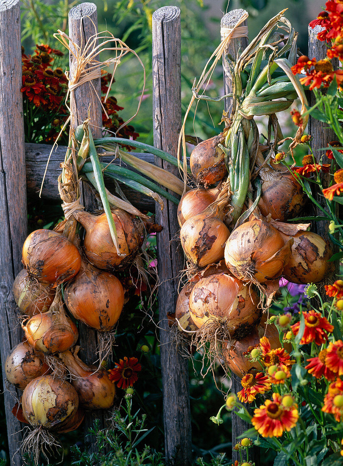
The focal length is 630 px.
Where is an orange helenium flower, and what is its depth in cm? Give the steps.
Location: (274, 417)
Endpoints: (253, 425), (297, 409)
Apparent size = √((297 - 253)² + (425 - 409)²) = 47 px
Actual size ≈ 4.7 cm
Distance from the camera = focal length × actual size / apparent size = 630 × 4.7 / 47 = 63.0 cm
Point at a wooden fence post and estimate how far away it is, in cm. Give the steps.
Location: (233, 51)
Endpoints: (230, 12), (240, 458)
Apparent size = √((240 - 230)² + (458 - 12)²) = 446 px
Actual size ≈ 62.2 cm
Distance from the camera = focal length × actual size / apparent size = 630 × 62.2 / 446 = 87.9 cm
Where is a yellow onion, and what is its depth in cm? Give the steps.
Location: (95, 298)
Endpoints: (82, 262), (111, 329)
Apparent size = √((111 - 82)² + (329 - 262)²) = 73 px
Actual size ≈ 10.1 cm
Distance from the camera = focal length × actual size / apparent size = 630 × 10.1 / 73 = 87.2 cm
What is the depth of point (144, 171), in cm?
91.3
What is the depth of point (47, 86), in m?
1.013
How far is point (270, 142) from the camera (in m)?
0.853
